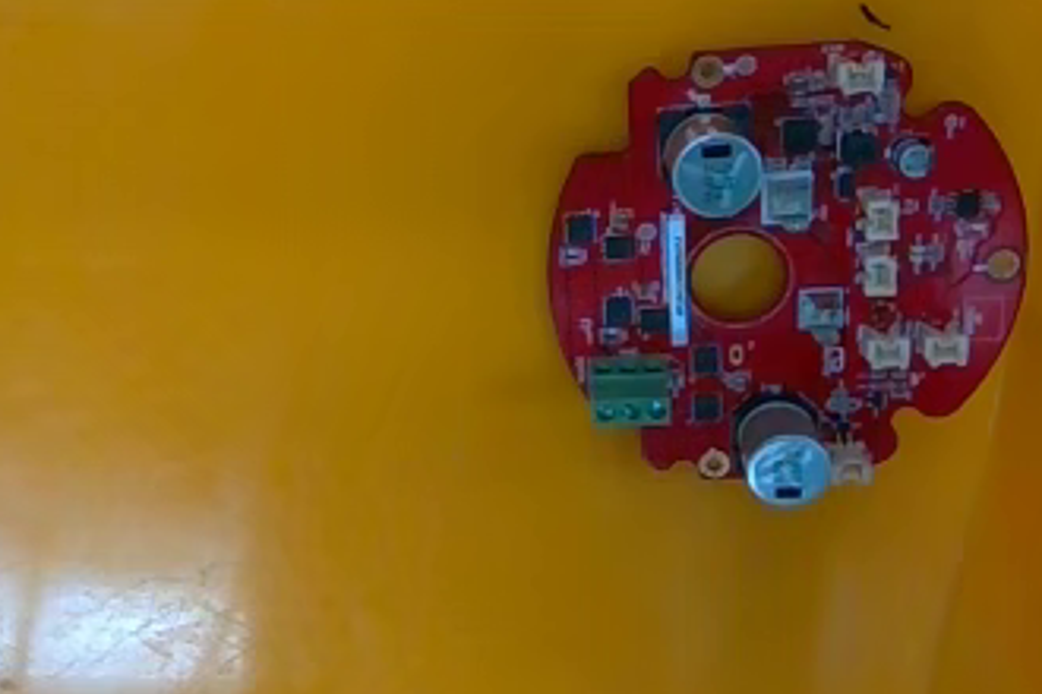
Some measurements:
width of the circuit board at (895, 253) in scene (meters): 0.091
the circuit board at (895, 253) range from camera (meters): 0.237
